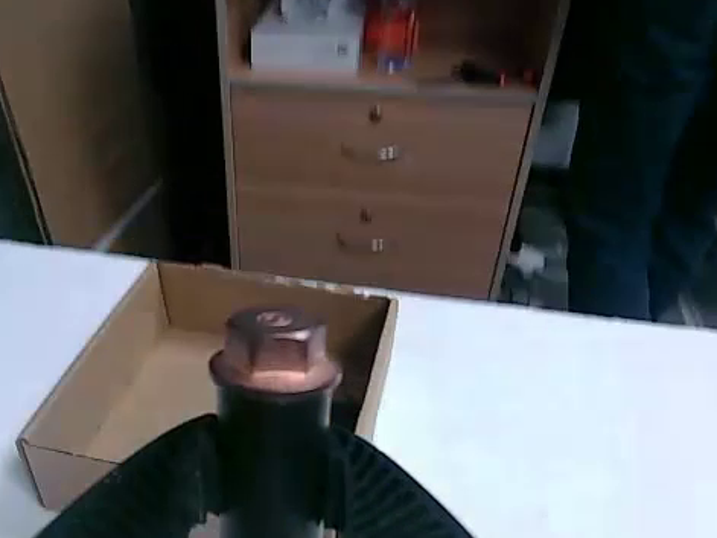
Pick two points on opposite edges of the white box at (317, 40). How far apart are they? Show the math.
True size ≈ 17.9 cm
Edges: (251, 38), (359, 42)
Apparent size = √((359 - 251)² + (42 - 38)²) = 108 px
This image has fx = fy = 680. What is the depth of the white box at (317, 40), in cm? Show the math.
Depth = focal length × true size / apparent size = 680 × 17.9 / 108 = 112.7 cm
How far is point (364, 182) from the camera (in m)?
1.212
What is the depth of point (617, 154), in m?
1.094
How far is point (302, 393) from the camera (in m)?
0.120
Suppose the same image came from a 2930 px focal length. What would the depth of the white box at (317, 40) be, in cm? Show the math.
Depth = focal length × true size / apparent size = 2930 × 17.9 / 108 = 485.6 cm
